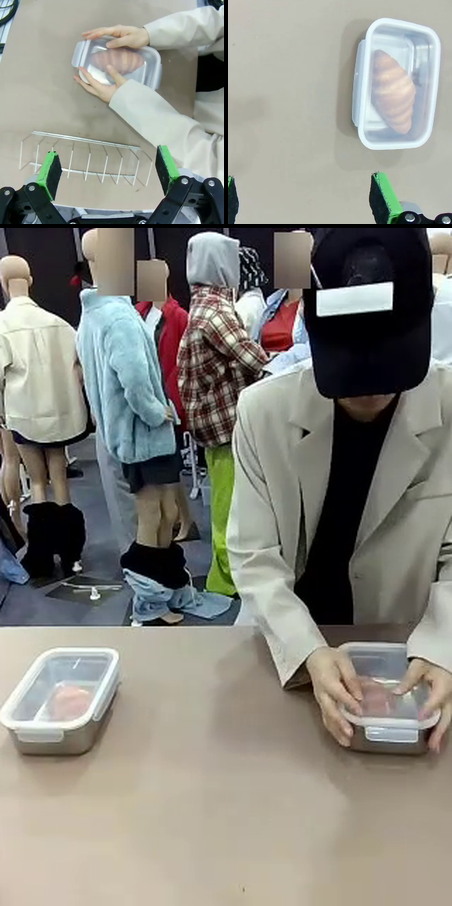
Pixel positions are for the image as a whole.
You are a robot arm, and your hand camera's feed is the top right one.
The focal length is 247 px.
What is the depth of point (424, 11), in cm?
40.1
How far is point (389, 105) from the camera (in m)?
0.418
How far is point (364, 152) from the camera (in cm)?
43.0
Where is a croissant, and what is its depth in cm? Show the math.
Position in the image: (392, 90)
Opposite edges: (391, 128), (395, 59)
Size in the image = sqrt((395 - 391)**2 + (128 - 59)**2) = 69 px
Real size ~ 12.1 cm
Distance from the camera = focal length * real size / size in the image = 247 * 12.1 / 69 = 43.3 cm
